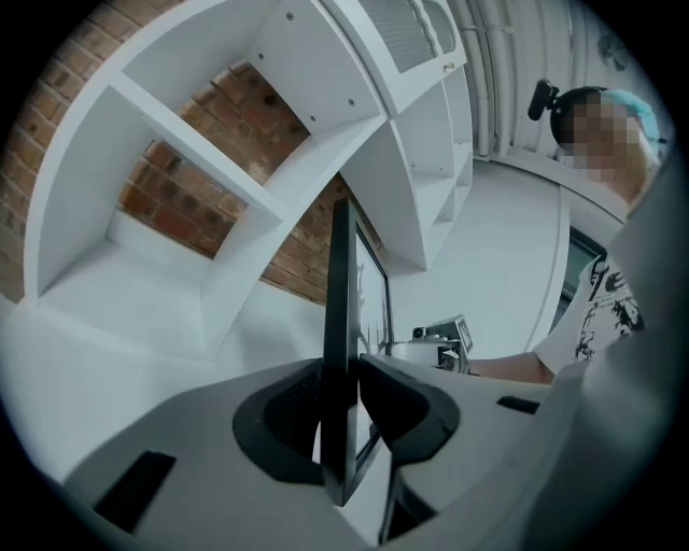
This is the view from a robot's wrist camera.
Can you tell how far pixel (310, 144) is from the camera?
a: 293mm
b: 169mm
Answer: a
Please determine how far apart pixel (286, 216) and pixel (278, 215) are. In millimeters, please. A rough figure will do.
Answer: 12mm
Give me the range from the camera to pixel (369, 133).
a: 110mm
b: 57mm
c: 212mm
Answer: c
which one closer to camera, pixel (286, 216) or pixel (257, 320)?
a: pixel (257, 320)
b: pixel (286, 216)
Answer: b
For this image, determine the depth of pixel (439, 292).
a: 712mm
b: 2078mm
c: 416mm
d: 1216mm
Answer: a
